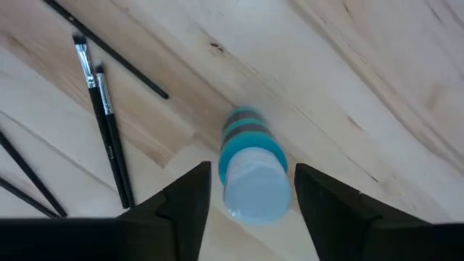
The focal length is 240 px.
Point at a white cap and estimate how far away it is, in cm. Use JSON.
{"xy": [257, 189], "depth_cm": 8.9}
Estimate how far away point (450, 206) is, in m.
0.205
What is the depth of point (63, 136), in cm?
18.7
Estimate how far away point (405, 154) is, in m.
0.191
